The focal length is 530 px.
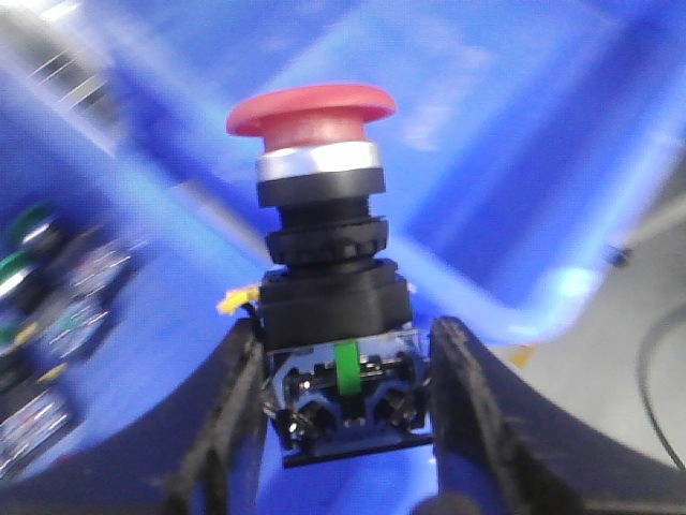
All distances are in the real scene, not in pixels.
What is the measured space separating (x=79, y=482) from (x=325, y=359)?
0.061 m

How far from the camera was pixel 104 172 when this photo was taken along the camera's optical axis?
0.264 m

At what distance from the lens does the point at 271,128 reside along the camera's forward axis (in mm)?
115

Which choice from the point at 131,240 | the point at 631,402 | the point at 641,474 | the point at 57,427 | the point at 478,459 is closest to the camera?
the point at 641,474

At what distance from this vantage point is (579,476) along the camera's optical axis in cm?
6.3

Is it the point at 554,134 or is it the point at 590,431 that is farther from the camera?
the point at 554,134

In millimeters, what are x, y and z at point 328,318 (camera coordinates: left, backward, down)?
(3, -113, 18)

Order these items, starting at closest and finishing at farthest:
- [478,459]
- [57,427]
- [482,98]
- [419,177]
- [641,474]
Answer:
[641,474] → [478,459] → [57,427] → [419,177] → [482,98]

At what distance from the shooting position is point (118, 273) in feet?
1.181

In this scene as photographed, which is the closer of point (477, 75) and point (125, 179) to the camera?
point (125, 179)

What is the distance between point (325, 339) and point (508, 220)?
34.9cm

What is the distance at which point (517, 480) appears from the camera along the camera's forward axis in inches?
2.92

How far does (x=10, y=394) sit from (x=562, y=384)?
1.178 meters

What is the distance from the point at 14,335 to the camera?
333 mm

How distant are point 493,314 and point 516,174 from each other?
0.244 m

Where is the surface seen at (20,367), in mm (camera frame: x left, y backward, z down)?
(198, -327, 81)

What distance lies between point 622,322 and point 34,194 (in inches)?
51.66

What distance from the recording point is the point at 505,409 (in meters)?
0.081

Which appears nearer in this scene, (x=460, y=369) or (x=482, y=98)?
(x=460, y=369)

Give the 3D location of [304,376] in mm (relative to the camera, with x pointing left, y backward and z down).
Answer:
(9, -117, 31)

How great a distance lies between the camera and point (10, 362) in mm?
325

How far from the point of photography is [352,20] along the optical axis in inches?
19.85

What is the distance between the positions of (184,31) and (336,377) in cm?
29.2
